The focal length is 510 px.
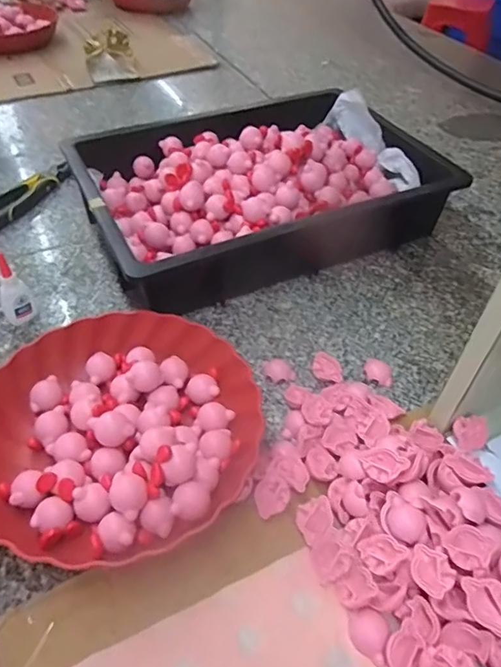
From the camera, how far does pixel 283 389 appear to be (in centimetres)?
50.7

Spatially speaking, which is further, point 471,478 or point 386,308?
point 386,308

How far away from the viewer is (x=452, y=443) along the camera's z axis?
45.2 centimetres

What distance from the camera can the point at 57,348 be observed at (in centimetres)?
48.9

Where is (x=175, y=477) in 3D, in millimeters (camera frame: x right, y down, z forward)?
(-59, 113, 399)

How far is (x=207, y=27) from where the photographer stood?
1267 mm

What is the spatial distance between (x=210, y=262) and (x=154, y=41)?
2.818 ft

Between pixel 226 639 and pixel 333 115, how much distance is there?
2.274 ft

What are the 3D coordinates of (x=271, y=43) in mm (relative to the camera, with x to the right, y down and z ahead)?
(51, -688, 1185)

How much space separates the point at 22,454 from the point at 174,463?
0.145 m

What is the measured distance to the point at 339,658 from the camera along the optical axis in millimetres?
350

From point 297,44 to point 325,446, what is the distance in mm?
1056

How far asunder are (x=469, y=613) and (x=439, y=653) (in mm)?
33

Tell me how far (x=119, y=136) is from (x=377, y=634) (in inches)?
24.68

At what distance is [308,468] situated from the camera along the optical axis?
1.416ft

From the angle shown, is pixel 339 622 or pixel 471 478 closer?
pixel 339 622

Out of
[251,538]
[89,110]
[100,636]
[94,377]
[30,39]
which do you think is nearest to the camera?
[100,636]

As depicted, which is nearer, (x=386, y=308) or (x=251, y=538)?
(x=251, y=538)

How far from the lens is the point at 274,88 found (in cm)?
101.6

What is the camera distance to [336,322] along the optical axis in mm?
573

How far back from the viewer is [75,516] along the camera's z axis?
1.314 ft

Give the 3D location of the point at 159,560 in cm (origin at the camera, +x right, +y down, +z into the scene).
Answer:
(-6.9, 17.2, 38.8)

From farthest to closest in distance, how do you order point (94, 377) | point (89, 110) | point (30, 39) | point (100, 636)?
point (30, 39)
point (89, 110)
point (94, 377)
point (100, 636)
